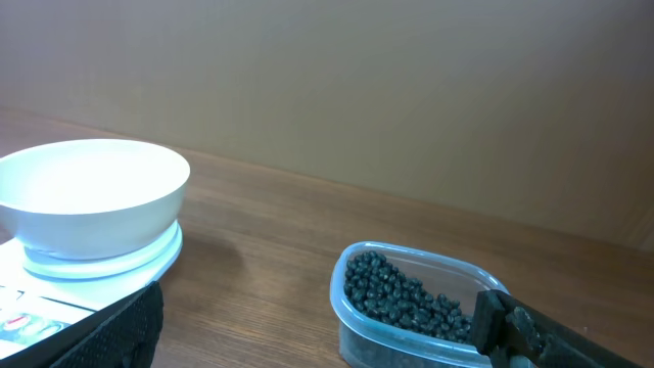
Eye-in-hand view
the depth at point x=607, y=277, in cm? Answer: Approximately 49.2 centimetres.
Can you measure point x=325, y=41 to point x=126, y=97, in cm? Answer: Approximately 41.0 centimetres.
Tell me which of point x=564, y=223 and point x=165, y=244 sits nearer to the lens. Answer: Point x=165, y=244.
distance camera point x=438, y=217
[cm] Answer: Approximately 58.1 centimetres.
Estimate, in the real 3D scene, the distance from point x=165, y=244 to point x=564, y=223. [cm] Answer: Approximately 66.1 centimetres.
